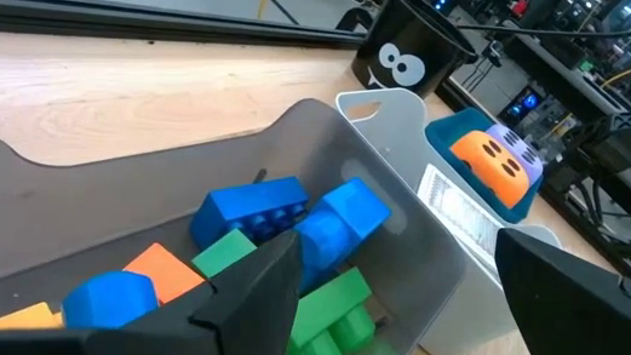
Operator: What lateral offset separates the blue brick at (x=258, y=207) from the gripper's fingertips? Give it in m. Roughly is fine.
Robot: Close to 0.07 metres left.
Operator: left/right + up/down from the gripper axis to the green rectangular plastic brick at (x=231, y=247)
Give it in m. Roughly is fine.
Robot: It's 0.07 metres left and 0.04 metres down.
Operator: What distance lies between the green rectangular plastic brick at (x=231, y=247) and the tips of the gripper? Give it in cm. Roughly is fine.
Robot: The gap is 11 centimetres.
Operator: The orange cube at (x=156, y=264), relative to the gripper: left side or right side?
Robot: From what I can see, left.
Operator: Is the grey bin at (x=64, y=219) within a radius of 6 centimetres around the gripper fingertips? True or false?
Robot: False.
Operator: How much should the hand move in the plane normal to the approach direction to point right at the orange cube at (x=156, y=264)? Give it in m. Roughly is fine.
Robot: Go 0.10 metres left and 0.04 metres down.
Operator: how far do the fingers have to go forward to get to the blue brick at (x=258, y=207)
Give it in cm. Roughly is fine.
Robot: About 10 centimetres.
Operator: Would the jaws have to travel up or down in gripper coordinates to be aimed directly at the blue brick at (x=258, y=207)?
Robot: Go down.
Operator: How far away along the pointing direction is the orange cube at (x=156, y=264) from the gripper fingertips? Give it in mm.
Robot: That'd be 49 millimetres.
